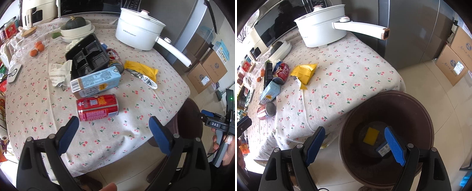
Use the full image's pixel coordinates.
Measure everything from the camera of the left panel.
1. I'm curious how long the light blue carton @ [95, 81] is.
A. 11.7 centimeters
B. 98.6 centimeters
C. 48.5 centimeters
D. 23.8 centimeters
A.
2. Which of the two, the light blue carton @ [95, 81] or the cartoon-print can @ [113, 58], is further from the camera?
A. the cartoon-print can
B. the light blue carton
A.
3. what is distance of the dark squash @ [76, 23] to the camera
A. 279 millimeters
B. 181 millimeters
A.
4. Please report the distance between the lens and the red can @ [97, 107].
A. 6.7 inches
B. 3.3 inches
A.
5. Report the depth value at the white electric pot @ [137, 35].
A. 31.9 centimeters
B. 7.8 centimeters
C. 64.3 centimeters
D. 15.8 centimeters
A.
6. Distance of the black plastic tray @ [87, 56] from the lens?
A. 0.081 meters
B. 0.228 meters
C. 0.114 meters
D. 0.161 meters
B.
